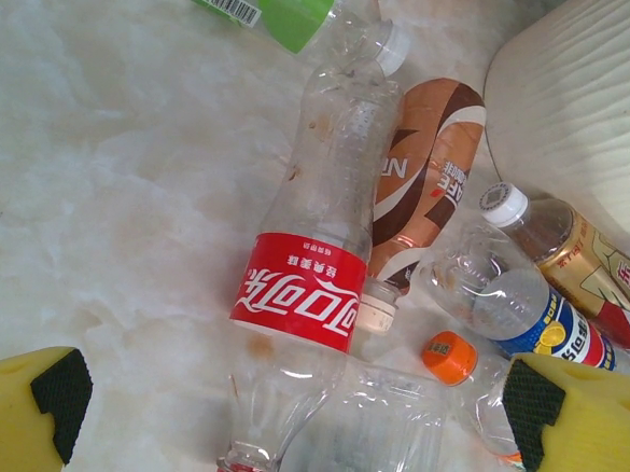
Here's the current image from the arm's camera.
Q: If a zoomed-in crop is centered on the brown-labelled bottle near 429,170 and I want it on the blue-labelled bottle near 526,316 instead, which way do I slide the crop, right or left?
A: right
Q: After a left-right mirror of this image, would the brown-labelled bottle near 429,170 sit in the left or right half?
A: left
